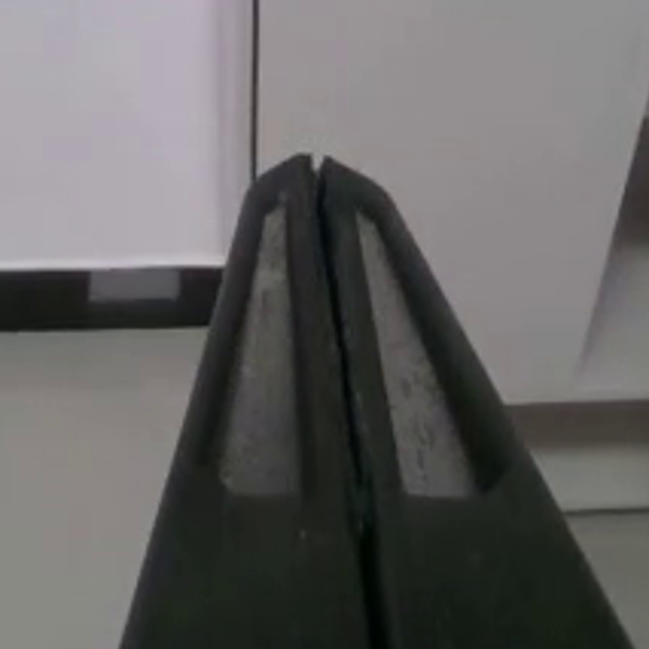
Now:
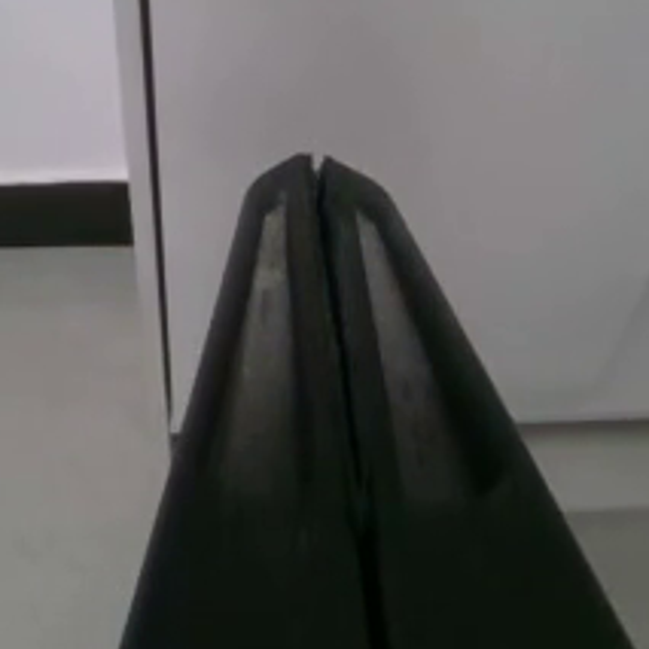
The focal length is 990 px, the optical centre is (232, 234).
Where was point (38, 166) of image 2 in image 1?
[130, 251]
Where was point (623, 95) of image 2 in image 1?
[571, 110]
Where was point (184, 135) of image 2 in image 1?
[291, 137]
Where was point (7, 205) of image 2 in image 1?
[103, 284]
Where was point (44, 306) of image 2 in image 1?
[132, 365]
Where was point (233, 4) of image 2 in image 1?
[327, 43]
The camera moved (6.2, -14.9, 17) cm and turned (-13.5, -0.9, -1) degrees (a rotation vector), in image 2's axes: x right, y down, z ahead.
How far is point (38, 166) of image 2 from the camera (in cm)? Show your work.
In image 1: (130, 251)
Lens distortion: small
Without the rotation = (130, 251) rotated by (13.5, 0.9, 1) degrees = (145, 13)
Parallax in y = 13 - 166 = -153 px
Pixels from centre = 13 - 234 = -221 px
Depth = (focal length * move down - pixels from centre * move ahead) / parallax = (990 * (-14.9) - (-221) * 17) / (-153) = (-14751 - (-3757)) / (-153) = -10994 / (-153) = 71.9 cm
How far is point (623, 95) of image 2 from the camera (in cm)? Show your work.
In image 1: (571, 110)
Lens distortion: small
Without the rotation = (571, 110) rotated by (13.5, 0.9, 1) degrees = (614, -134)
Parallax in y = -134 - 95 = -229 px
Pixels from centre = -134 - 234 = -368 px
Depth = (focal length * move down - pixels from centre * move ahead) / parallax = (990 * (-14.9) - (-368) * 17) / (-229) = (-14751 - (-6256)) / (-229) = -8495 / (-229) = 37.1 cm
